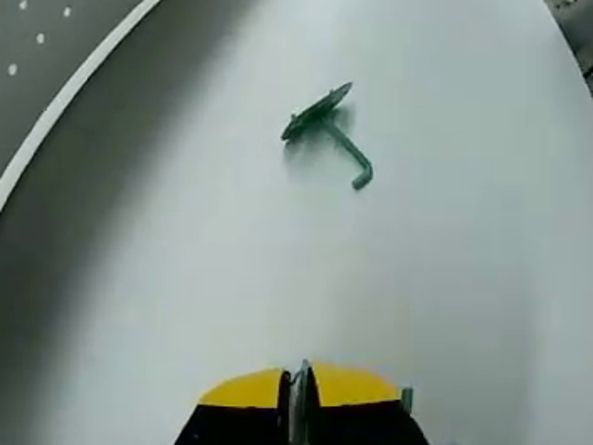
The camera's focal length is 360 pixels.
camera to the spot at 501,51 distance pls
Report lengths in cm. 21.5 cm
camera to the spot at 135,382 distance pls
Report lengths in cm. 12.3 cm
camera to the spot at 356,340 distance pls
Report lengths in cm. 13.3 cm
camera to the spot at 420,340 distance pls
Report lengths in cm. 13.3 cm
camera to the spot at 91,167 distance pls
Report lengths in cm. 16.4 cm
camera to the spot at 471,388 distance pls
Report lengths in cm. 12.3 cm
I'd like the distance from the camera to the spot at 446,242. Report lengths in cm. 15.1 cm
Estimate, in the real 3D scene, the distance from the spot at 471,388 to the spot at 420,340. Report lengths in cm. 3.2 cm
